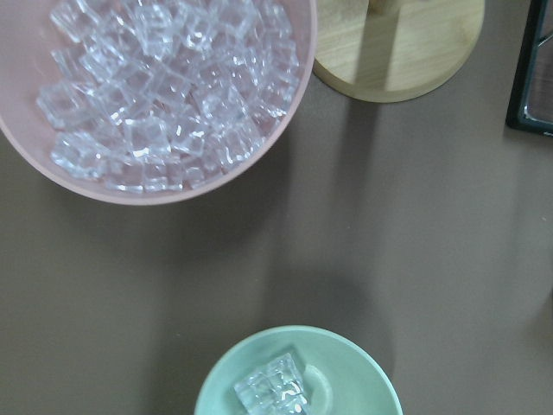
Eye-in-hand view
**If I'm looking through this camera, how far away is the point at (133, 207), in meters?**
0.327 m

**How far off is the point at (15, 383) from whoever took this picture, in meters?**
0.324 m

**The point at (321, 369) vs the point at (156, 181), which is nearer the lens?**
the point at (156, 181)

